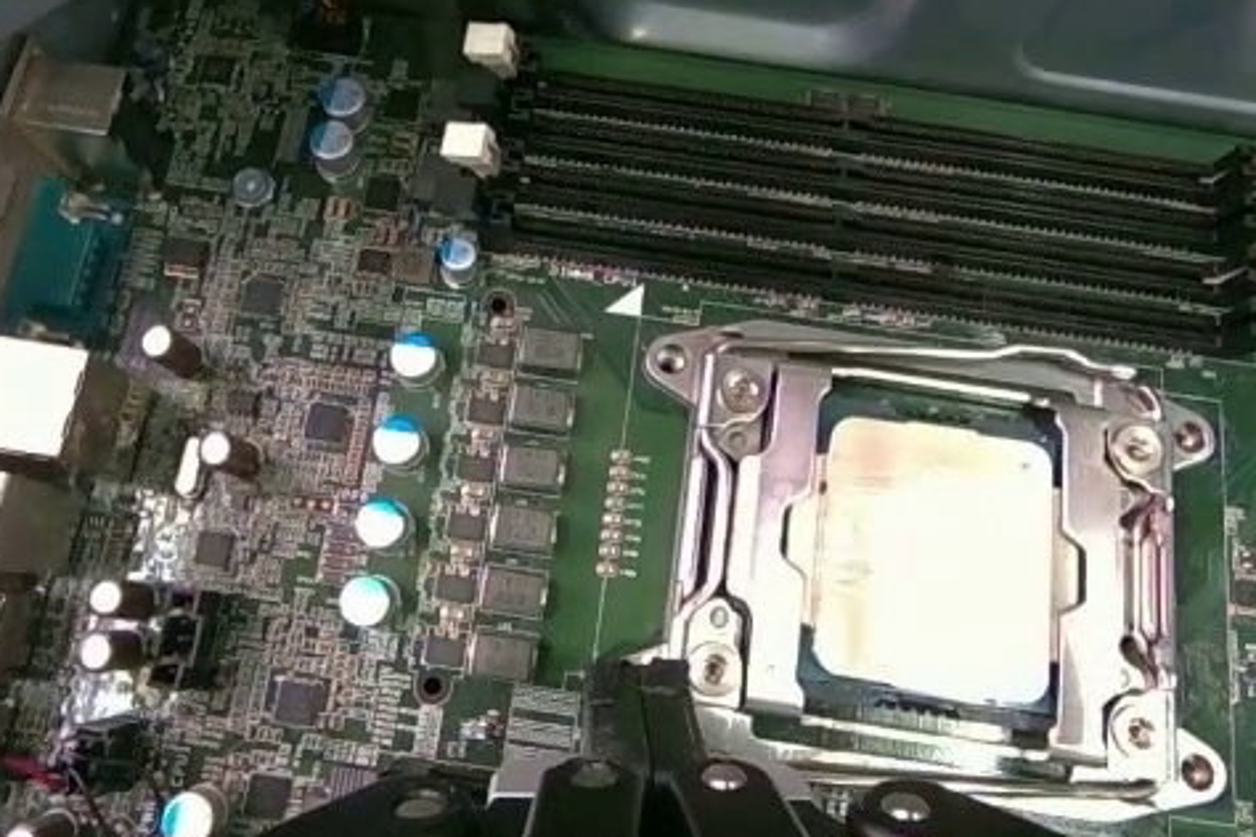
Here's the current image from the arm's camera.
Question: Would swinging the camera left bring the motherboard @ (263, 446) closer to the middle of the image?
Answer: yes

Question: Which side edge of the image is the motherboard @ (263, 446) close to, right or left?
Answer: left

